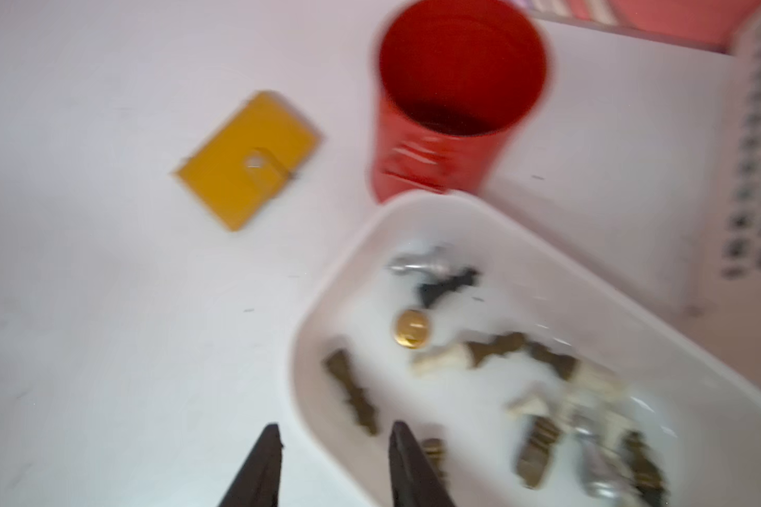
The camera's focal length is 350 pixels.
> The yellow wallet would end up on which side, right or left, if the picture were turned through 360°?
Left
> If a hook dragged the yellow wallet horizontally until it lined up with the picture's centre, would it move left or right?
Right
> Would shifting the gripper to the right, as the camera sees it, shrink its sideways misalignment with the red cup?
Yes
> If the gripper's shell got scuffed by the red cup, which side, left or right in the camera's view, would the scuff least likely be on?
Left
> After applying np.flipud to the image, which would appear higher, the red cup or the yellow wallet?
The yellow wallet
